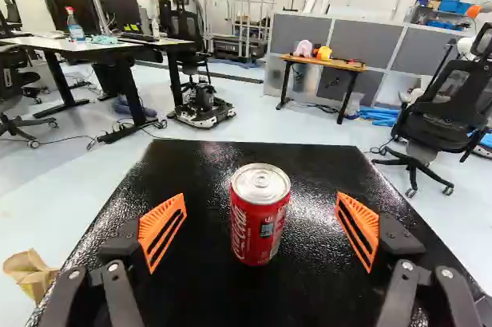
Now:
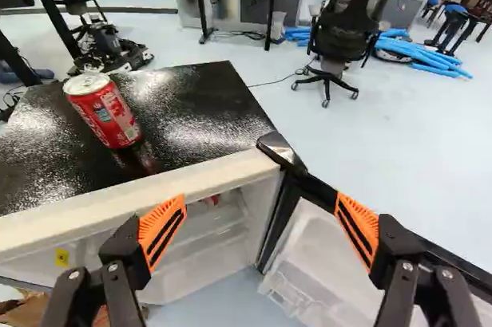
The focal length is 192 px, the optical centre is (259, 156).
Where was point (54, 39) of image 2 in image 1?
[165, 88]
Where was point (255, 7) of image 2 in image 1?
[335, 86]
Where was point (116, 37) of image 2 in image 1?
[212, 96]
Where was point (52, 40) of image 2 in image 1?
[163, 88]
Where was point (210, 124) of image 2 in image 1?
hidden
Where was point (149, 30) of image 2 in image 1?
[237, 93]
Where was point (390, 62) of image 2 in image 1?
[486, 159]
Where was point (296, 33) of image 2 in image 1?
[373, 112]
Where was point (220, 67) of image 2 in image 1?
[350, 154]
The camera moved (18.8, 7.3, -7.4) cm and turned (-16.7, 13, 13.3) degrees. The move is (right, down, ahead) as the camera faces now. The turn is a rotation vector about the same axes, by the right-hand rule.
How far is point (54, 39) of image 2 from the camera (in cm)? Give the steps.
Same point in image 1: (165, 88)
Lens distortion: too large to triangulate
Estimated depth ≈ 237.9 cm
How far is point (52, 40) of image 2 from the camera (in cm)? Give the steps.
Same point in image 1: (163, 88)
Lens distortion: too large to triangulate
Estimated depth ≈ 235.9 cm
